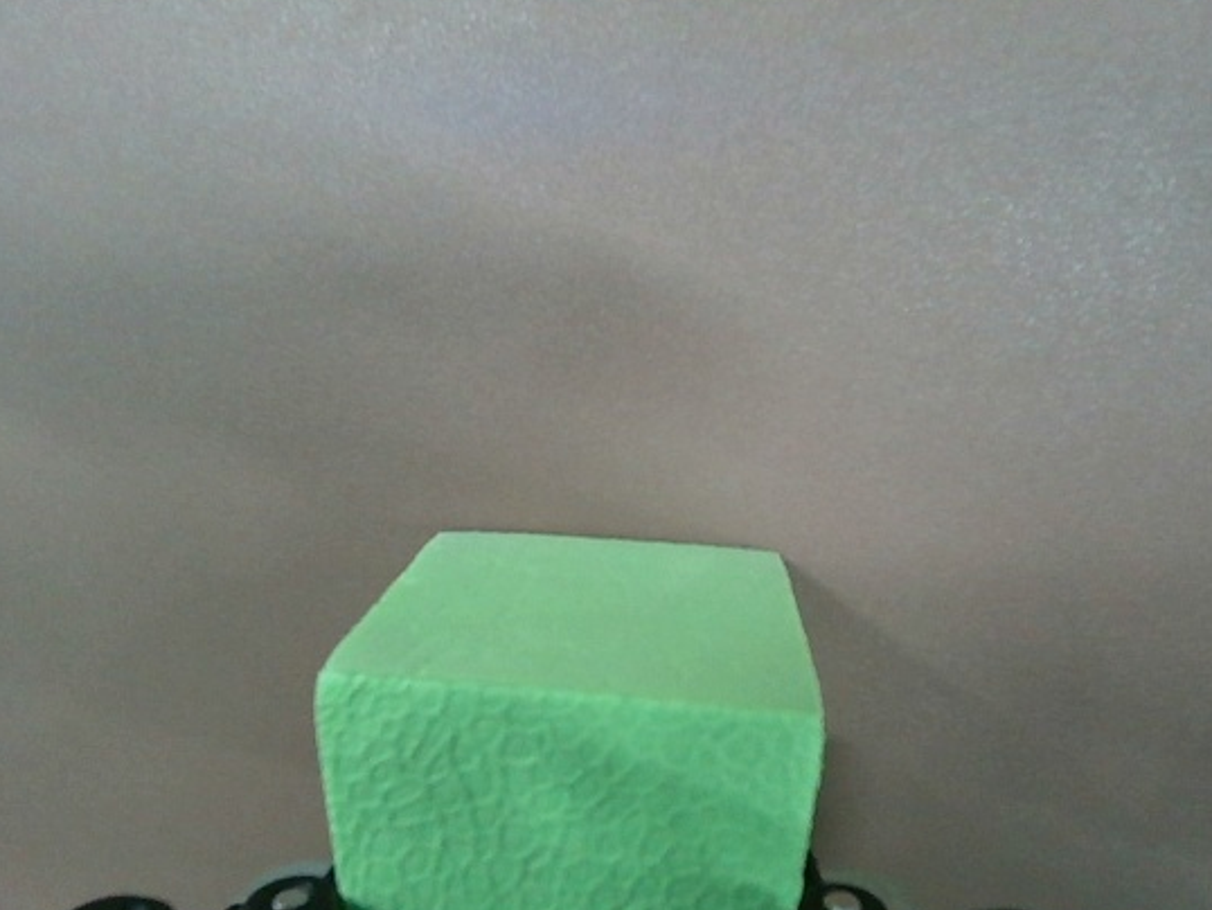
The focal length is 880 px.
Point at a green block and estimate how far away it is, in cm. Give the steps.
Position in the image: (573, 730)
Edge pixels: (325, 790), (814, 790)
Apparent size = 814 - 325 = 489 px
Actual size ≈ 5.9 cm
Distance = focal length · actual size / apparent size = 880 · 5.9 / 489 = 10.6 cm
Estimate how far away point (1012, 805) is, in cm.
15.6
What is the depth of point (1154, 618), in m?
0.145
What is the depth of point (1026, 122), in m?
0.129
